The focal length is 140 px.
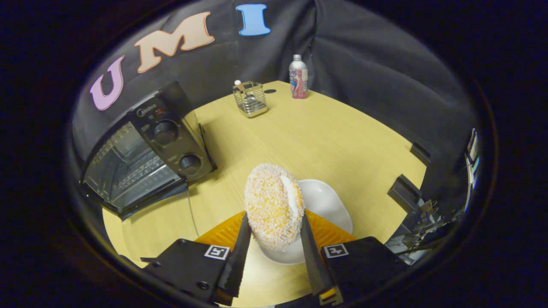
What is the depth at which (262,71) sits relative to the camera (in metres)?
0.563

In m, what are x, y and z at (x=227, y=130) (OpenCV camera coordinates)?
(-0.133, -0.089, 0.354)

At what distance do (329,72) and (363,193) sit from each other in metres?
0.800

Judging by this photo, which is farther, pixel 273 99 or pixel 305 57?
pixel 305 57

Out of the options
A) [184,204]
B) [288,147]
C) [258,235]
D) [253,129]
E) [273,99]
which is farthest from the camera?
[273,99]

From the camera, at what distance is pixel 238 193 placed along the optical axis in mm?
223

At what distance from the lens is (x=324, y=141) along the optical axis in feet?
0.968

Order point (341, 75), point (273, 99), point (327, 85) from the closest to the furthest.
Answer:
1. point (273, 99)
2. point (341, 75)
3. point (327, 85)

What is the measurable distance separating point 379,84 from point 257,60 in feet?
2.018

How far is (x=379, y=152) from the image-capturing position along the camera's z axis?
26.1cm

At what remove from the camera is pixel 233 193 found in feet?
0.732

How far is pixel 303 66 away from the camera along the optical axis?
0.352 m

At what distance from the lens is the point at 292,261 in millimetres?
134

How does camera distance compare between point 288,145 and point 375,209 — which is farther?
point 288,145

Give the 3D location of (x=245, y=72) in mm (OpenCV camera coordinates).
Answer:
(-147, -473, 526)

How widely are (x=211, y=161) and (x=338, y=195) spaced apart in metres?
0.232

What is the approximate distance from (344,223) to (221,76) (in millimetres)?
706

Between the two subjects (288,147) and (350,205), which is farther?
(288,147)

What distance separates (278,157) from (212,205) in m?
0.161

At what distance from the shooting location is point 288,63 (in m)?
0.594

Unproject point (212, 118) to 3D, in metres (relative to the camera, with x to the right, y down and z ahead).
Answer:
(-0.216, -0.157, 0.416)

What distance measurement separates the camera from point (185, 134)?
0.529 feet

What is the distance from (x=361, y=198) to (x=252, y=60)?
724 millimetres
